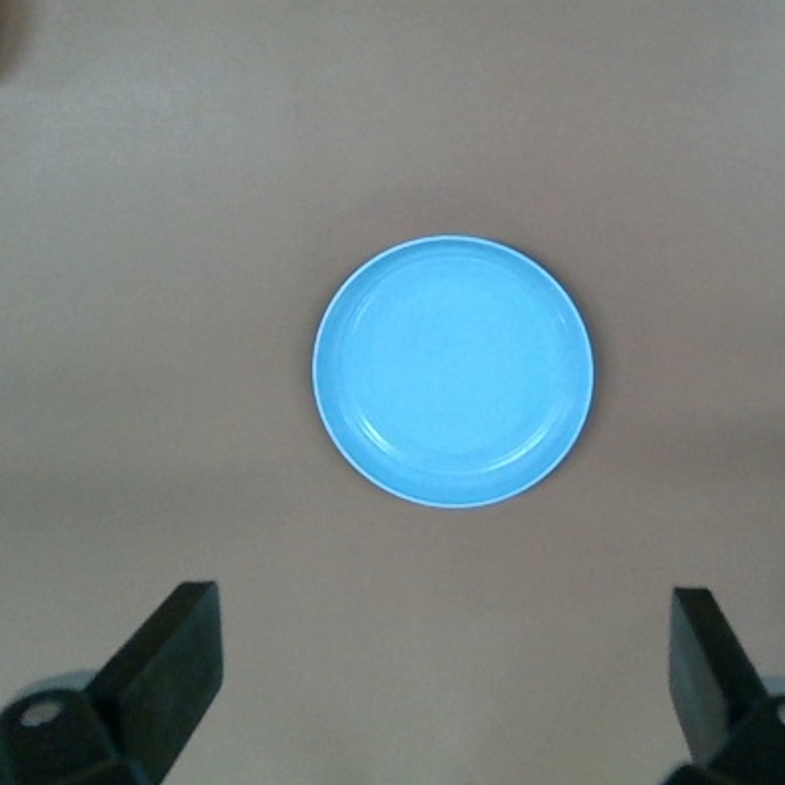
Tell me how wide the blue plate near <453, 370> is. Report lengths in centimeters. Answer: 20.2 centimeters
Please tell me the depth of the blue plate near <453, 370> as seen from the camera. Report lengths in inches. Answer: 22.1 inches
